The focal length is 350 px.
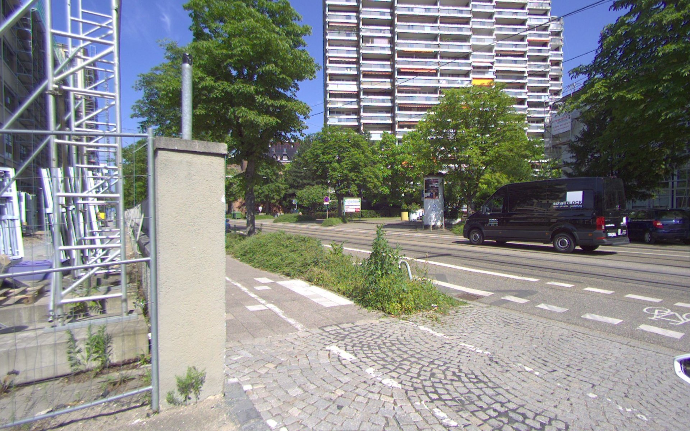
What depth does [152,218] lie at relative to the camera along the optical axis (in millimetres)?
2520

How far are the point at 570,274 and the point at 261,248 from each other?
806cm

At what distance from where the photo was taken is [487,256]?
36.4 feet

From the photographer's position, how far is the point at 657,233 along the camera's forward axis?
14.8 m

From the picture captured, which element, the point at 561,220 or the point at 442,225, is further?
the point at 442,225

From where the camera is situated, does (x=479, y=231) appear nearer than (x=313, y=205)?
Yes

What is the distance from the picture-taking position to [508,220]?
1400cm

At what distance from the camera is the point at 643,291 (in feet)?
21.9

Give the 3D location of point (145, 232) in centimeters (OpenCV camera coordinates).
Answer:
(-151, 10, 265)

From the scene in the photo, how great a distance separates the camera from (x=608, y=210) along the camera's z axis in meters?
11.0

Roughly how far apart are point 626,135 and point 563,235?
8346mm

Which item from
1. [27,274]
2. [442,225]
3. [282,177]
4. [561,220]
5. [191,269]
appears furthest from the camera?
[282,177]

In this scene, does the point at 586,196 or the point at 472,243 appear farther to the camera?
the point at 472,243

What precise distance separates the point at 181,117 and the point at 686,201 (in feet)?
116

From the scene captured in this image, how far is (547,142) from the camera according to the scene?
36.1 m

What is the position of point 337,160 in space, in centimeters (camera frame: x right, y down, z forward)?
(-116, -629, 3993)

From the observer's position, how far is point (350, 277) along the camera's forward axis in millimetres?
7601

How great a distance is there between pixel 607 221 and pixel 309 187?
49.5 metres

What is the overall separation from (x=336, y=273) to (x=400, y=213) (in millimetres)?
35694

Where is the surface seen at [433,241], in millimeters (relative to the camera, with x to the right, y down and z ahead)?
(3963, 1044, 16220)

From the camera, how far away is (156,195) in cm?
254

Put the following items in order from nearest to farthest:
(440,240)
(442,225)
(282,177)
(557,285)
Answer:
(557,285)
(440,240)
(442,225)
(282,177)

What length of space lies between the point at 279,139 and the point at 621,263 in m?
11.8
